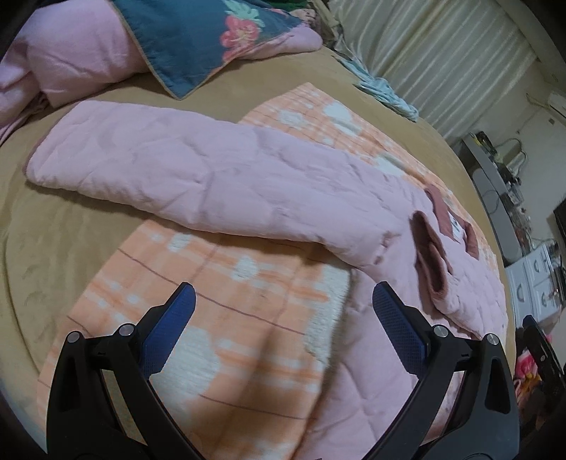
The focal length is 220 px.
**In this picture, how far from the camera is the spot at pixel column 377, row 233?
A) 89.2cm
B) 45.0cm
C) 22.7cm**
C

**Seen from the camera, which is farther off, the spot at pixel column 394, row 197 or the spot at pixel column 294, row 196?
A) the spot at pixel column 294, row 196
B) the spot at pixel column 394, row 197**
B

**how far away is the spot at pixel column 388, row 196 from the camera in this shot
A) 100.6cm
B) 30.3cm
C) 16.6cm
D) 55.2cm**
B

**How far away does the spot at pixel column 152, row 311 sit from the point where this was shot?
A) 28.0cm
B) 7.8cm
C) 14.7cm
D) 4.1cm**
B

